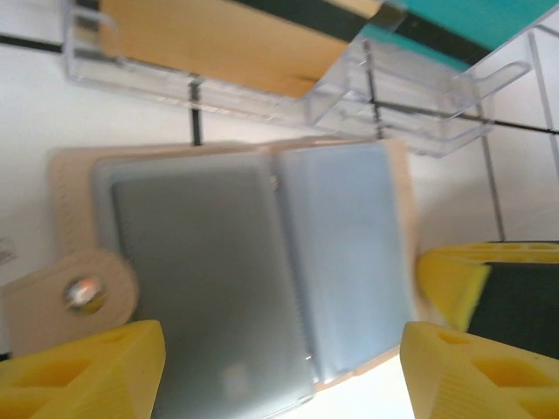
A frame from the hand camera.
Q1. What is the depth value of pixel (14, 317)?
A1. 10.0 centimeters, roughly.

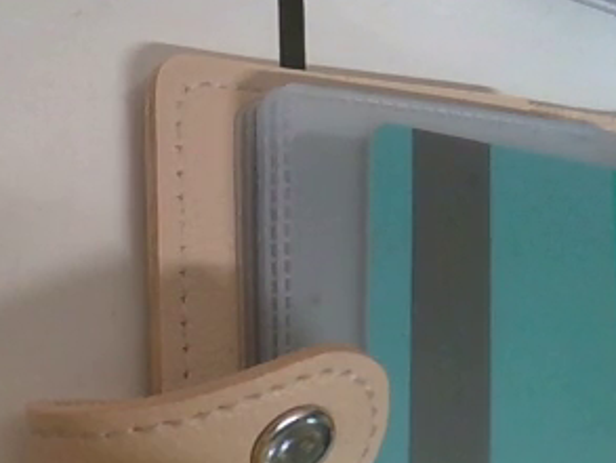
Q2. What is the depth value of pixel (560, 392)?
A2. 11.4 centimeters, roughly.

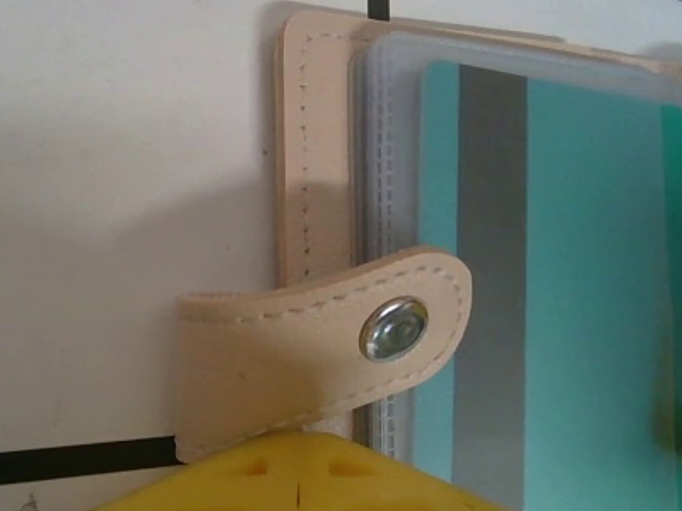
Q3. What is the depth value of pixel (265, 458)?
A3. 8.3 centimeters, roughly.

